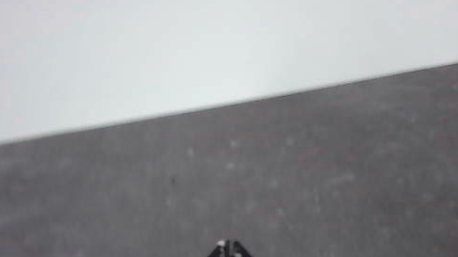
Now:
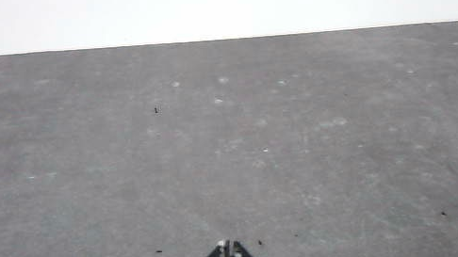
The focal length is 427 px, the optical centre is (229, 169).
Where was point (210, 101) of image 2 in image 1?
[224, 166]
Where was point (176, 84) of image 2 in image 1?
[191, 152]
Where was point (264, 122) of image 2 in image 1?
[276, 184]
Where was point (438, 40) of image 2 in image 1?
[438, 86]
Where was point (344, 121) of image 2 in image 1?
[353, 176]
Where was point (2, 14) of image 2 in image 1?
[27, 102]
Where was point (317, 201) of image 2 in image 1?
out of view
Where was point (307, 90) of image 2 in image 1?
[315, 148]
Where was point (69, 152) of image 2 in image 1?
[95, 229]
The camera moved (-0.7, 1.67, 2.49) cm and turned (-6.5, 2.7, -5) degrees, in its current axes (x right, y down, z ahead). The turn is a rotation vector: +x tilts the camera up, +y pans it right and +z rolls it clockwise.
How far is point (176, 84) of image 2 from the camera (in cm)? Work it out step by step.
In image 1: (191, 152)
Lens distortion: small
Without the rotation = (191, 152) rotated by (6.5, -2.7, 5) degrees = (174, 99)
Disparity in y = 99 − 84 = 15 px
Pixels from centre = 99 − 169 = -70 px
Depth = (focal length × move down − pixels from centre × move ahead) ÷ disparity = (427 × 1.67 − (-70) × 2.49) ÷ 15 = (713.09 − (-174.3)) ÷ 15 = 887.39 ÷ 15 = 59.2 cm
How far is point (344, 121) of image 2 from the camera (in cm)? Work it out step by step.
In image 1: (353, 176)
Lens distortion: small
Without the rotation = (353, 176) rotated by (6.5, -2.7, 5) degrees = (333, 138)
Disparity in y = 138 − 121 = 17 px
Pixels from centre = 138 − 169 = -31 px
Depth = (focal length × move down − pixels from centre × move ahead) ÷ disparity = (427 × 1.67 − (-31) × 2.49) ÷ 17 = (713.09 − (-77.19)) ÷ 17 = 790.28 ÷ 17 = 46.5 cm
